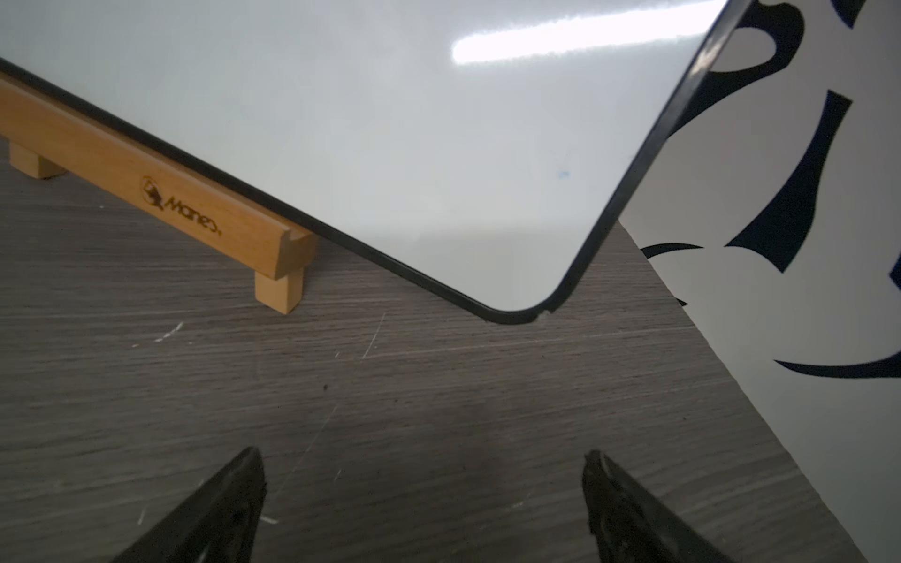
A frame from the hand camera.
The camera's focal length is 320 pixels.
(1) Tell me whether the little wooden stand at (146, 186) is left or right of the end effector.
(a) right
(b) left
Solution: (b) left
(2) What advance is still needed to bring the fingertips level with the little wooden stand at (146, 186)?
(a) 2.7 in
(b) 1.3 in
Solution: (a) 2.7 in
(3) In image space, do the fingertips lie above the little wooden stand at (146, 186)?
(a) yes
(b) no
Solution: (b) no
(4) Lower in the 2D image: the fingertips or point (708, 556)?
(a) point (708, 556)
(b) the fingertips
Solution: (a) point (708, 556)
